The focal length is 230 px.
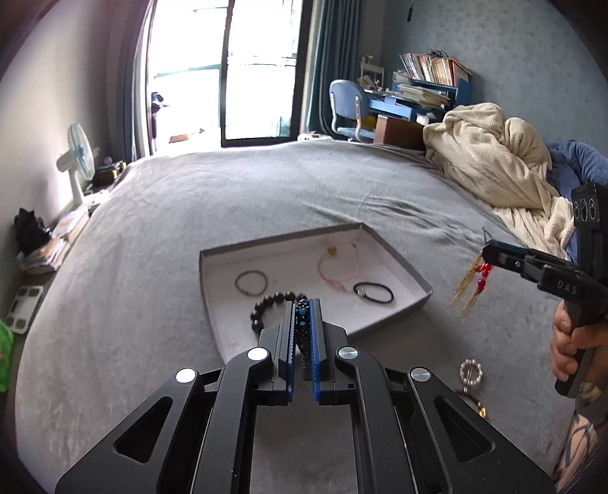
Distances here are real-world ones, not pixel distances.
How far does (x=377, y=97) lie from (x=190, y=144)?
2101 millimetres

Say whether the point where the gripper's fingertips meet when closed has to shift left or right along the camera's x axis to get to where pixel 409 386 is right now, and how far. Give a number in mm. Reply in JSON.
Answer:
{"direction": "right", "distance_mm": 33}

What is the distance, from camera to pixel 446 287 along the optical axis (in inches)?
13.96

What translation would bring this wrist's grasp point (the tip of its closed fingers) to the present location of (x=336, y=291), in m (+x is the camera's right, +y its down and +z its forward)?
(0.046, 0.023, 0.202)

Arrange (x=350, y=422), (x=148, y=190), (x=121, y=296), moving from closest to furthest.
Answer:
(x=350, y=422), (x=121, y=296), (x=148, y=190)

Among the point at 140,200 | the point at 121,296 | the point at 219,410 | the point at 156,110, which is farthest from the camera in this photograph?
the point at 156,110

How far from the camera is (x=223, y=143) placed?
231.4 centimetres

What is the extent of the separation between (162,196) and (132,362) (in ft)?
1.48

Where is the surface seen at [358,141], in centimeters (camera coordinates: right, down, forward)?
(34.5, -70.3, 135.4)

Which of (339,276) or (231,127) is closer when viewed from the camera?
(339,276)

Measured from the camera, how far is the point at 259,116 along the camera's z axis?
2293 millimetres

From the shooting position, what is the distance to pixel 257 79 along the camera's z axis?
2.00m

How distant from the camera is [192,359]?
0.22 meters

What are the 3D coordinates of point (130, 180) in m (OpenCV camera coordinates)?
(-0.570, -0.230, 0.585)

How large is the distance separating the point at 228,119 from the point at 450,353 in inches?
108.26

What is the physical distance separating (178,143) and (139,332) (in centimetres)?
290.0

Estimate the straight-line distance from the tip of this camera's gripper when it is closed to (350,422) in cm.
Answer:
15.1

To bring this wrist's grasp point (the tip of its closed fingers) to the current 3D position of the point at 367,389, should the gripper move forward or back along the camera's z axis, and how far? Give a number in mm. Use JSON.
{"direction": "back", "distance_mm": 74}

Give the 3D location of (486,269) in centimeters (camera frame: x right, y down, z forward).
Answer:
(17.8, 1.8, 17.7)

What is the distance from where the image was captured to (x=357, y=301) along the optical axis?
320 millimetres

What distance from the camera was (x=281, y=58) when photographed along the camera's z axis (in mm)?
1866

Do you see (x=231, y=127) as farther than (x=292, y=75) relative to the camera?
Yes

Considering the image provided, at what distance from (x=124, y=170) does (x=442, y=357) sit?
1.06 m

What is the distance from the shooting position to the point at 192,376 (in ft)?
0.20

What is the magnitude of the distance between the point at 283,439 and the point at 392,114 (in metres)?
1.86

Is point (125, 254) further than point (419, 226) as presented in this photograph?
No

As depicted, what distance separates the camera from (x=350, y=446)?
6.30 inches
